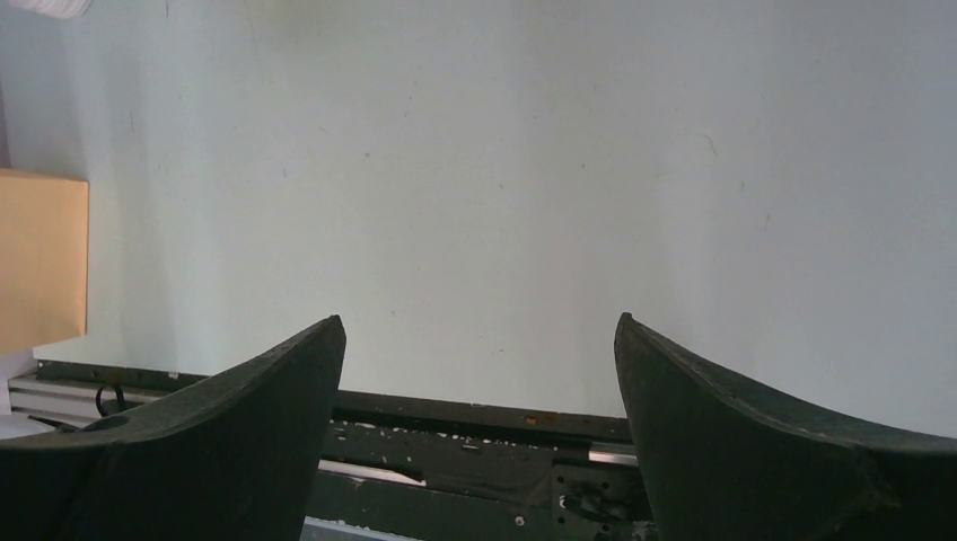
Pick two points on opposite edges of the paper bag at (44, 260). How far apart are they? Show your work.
Real size ≈ 21.2 cm
Edge pixels: (44, 176), (44, 344)
Apparent size = 344 - 176 = 168 px
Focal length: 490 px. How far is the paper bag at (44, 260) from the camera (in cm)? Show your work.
Depth = focal length × real size / apparent size = 490 × 21.2 / 168 = 61.8 cm
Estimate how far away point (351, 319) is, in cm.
51.4
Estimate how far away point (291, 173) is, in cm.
52.3
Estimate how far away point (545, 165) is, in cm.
43.2
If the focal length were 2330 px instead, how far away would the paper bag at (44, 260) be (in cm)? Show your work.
Depth = focal length × real size / apparent size = 2330 × 21.2 / 168 = 294.0 cm
